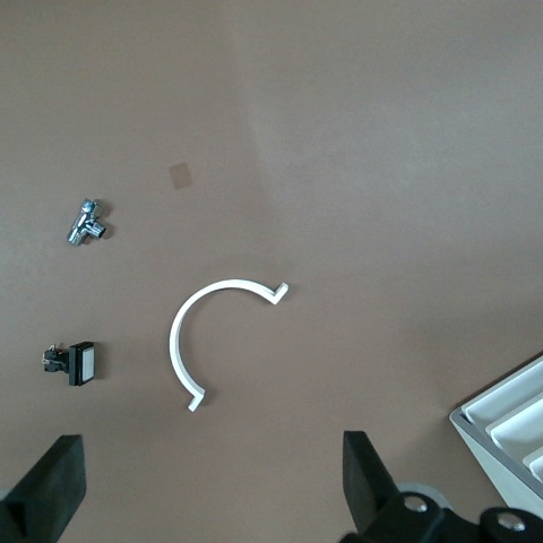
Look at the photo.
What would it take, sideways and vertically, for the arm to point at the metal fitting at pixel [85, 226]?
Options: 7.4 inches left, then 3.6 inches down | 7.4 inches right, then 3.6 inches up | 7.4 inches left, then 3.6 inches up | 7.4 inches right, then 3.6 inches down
7.4 inches left, then 3.6 inches up
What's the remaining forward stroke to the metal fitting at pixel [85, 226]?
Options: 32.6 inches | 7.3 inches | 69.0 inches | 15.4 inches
15.4 inches
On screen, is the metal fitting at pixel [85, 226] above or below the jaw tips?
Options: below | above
above
